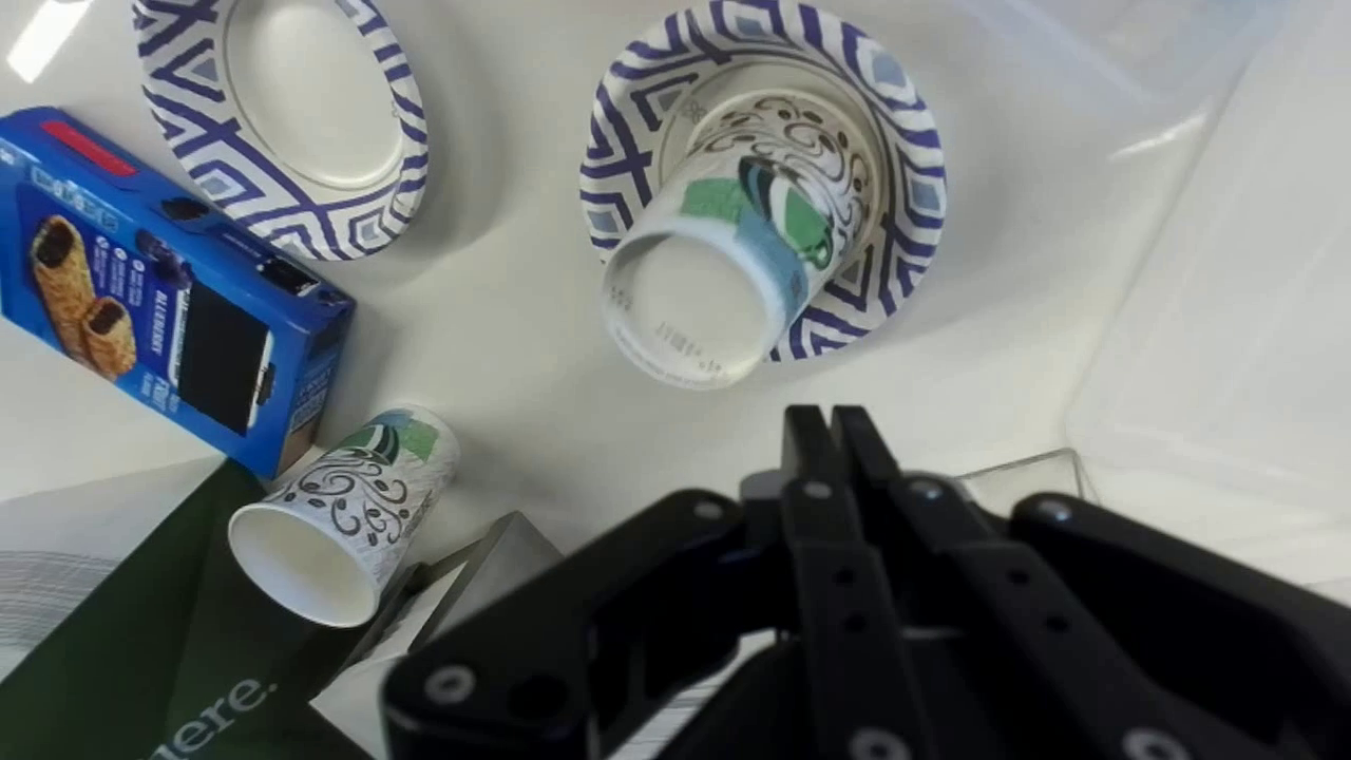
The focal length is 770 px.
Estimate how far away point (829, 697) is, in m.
0.07
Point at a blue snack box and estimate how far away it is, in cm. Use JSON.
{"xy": [148, 286], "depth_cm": 43.4}
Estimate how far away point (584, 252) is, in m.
0.39
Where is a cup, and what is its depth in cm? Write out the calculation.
Pixel: (373, 508)
Edges: (319, 459), (395, 571)
Span in pixels = √((395 − 319)² + (571 − 459)²) = 135 px
Real span ≈ 7.5 cm
Distance = focal length × real span / span in pixels = 770 × 7.5 / 135 = 42.8 cm
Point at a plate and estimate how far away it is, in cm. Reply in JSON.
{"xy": [283, 96], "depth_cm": 38.8}
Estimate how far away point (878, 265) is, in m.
0.33
